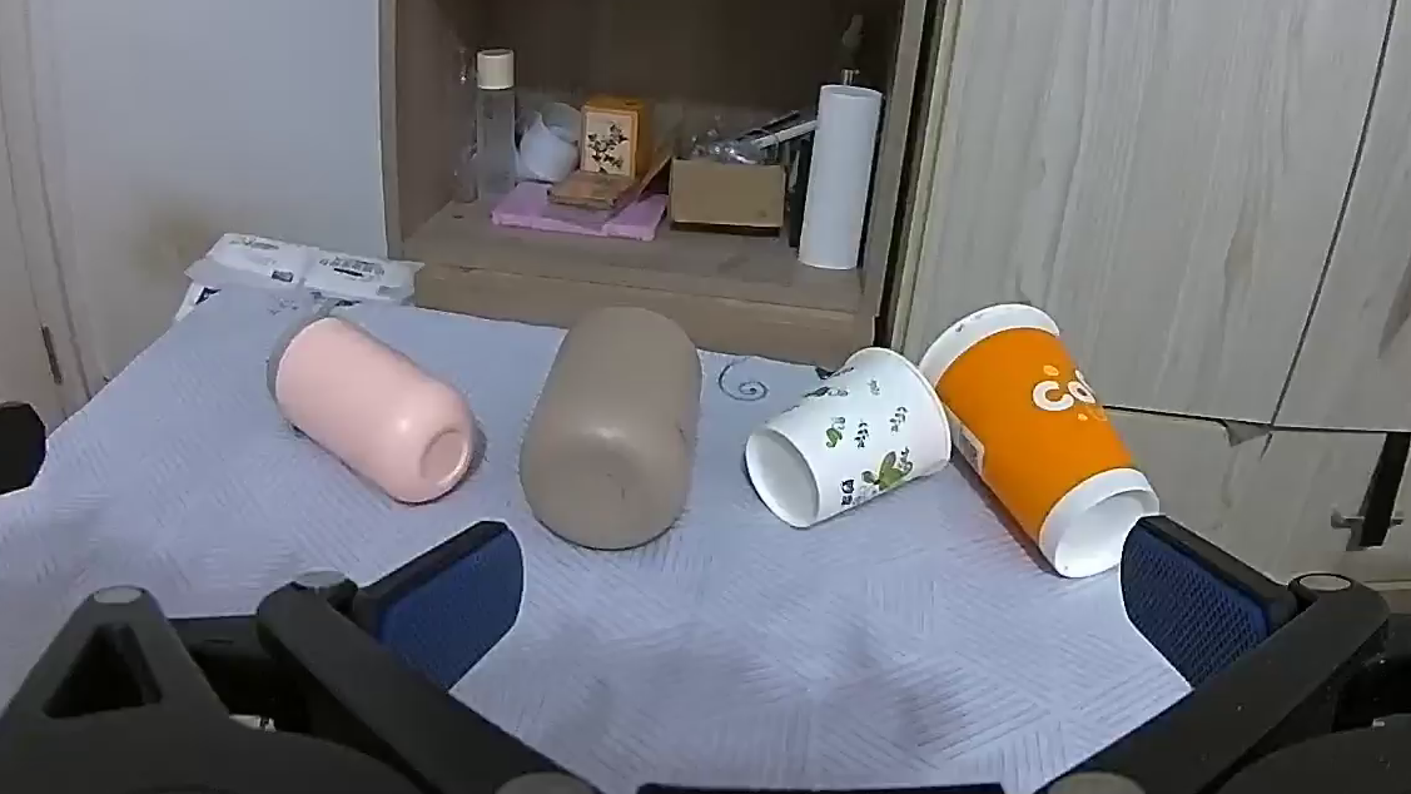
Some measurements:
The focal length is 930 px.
Which border of the frame, right or left, lies furthest from the orange paper cup near x=1037, y=437? left
If the image is split into two equal columns numbered 0 and 1 from the right, which holds the pink cup near x=372, y=407, column 0 or column 1? column 1
Does the pink cup near x=372, y=407 lie within pixel columns 0 to width / 2? yes
